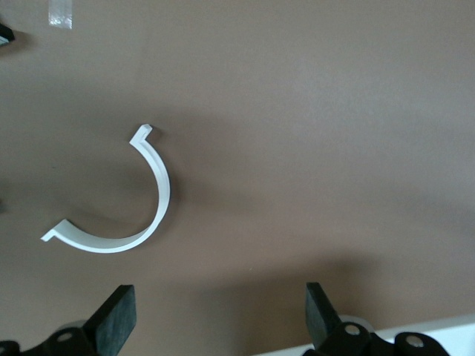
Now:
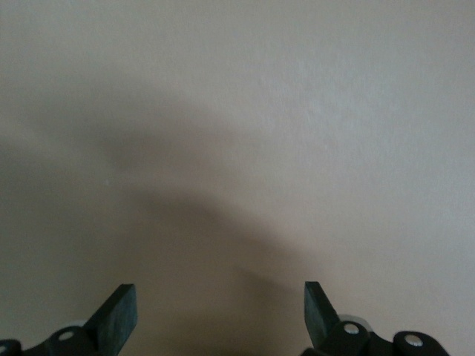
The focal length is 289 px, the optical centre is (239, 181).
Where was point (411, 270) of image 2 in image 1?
[440, 287]
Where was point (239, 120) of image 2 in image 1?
[325, 222]
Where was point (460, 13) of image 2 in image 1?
[444, 145]
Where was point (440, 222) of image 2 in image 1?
[453, 257]
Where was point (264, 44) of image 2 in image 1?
[335, 181]
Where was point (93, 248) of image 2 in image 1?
[245, 306]
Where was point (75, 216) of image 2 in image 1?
[233, 289]
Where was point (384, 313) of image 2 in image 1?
[427, 315]
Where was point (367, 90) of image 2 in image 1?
[397, 193]
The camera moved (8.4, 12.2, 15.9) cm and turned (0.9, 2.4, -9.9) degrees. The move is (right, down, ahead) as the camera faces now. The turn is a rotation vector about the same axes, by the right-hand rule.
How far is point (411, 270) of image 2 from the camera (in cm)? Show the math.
Same point in image 1: (440, 287)
Lens distortion: small
With the camera's turn undone = (440, 287) rotated by (-0.9, -2.4, 9.9) degrees = (403, 321)
Disparity in y = 321 - 270 = 51 px
Pixels from centre = 321 - 181 = 140 px
Depth = (focal length × move down - pixels from centre × move ahead) / disparity = (289 × 12.2 - 140 × 15.9) / 51 = (3525.8 - 2226) / 51 = 1299.8 / 51 = 25.5 cm
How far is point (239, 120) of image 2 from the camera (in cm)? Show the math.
Same point in image 1: (325, 222)
Lens distortion: small
With the camera's turn undone = (325, 222) rotated by (-0.9, -2.4, 9.9) degrees = (304, 239)
Disparity in y = 239 - 120 = 119 px
Pixels from centre = 239 - 181 = 58 px
Depth = (focal length × move down - pixels from centre × move ahead) / disparity = (289 × 12.2 - 58 × 15.9) / 119 = (3525.8 - 922.2) / 119 = 2603.6 / 119 = 21.9 cm
